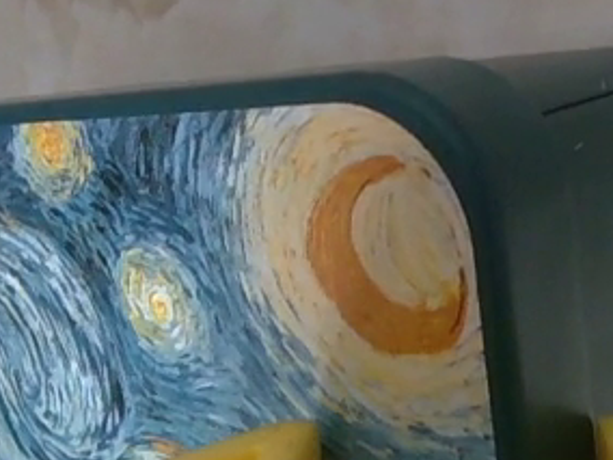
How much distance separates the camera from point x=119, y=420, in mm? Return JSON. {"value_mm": 126}
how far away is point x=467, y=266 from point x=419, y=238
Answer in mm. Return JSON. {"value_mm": 6}
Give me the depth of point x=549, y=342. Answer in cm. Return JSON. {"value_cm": 8.3}
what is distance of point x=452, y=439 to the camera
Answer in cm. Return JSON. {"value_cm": 8.5}
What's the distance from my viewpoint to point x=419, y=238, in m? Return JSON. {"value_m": 0.082}
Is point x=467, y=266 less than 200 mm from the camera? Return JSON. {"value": true}
